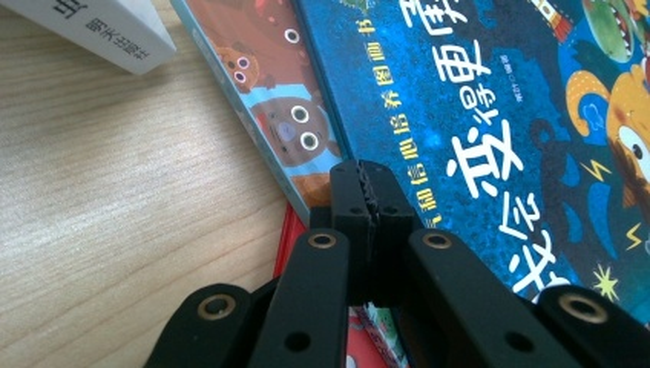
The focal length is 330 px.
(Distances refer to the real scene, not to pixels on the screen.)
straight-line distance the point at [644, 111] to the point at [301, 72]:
202 mm.
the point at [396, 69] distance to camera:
109 mm.
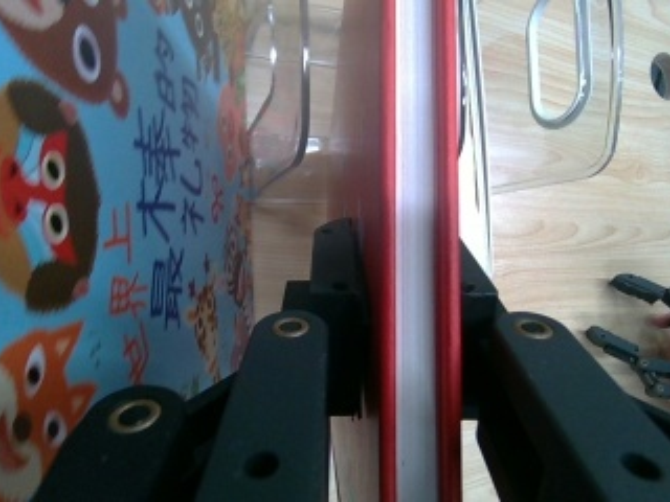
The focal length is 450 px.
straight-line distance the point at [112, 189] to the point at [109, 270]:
21 mm.
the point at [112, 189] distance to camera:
116 mm.
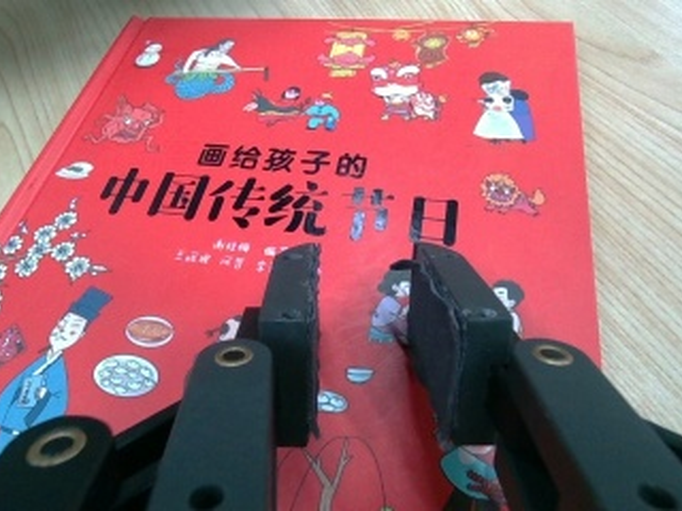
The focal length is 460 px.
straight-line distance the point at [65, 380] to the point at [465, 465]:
97 mm.
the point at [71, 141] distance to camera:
158 mm.
